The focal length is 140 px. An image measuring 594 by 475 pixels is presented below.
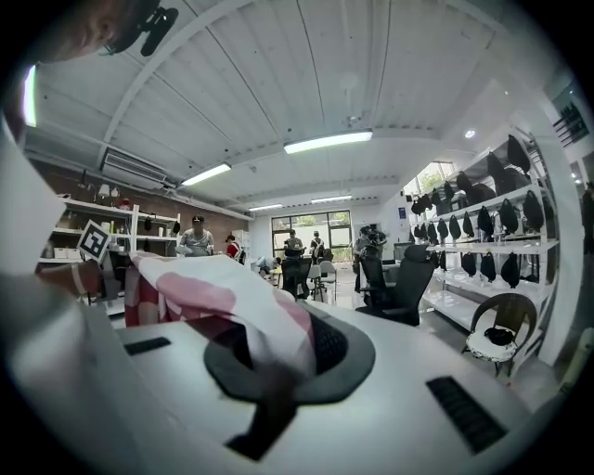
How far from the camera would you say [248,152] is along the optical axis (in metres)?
2.212

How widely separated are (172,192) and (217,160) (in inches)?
65.38

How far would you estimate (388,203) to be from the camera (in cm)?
461.9

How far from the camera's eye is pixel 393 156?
2332mm

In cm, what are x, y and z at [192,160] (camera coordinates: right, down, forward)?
(-198.9, -137.8, 214.8)

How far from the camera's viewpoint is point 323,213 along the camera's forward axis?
5.061m

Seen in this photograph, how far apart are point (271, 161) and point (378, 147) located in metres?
2.064

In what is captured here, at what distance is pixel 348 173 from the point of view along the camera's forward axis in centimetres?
320.0

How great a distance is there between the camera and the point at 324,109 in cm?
144.1

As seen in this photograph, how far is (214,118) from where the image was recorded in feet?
4.575

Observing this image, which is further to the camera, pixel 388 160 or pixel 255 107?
pixel 388 160

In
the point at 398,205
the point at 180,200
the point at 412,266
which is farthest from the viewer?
the point at 398,205

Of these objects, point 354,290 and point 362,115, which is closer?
point 362,115

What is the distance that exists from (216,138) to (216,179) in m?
1.445

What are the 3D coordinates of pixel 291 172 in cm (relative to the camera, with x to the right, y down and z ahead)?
(-10.1, -137.4, 307.0)

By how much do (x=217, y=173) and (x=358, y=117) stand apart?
238.5cm

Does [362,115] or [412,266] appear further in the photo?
[362,115]

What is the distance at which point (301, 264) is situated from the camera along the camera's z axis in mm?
1969

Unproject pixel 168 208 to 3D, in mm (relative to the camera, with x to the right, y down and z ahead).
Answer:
(-3435, -631, 2961)

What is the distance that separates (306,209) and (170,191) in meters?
4.279

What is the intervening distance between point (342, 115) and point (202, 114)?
186.0 centimetres

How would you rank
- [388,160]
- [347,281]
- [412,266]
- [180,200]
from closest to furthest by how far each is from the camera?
[412,266] < [388,160] < [180,200] < [347,281]

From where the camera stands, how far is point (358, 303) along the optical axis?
7.905 feet
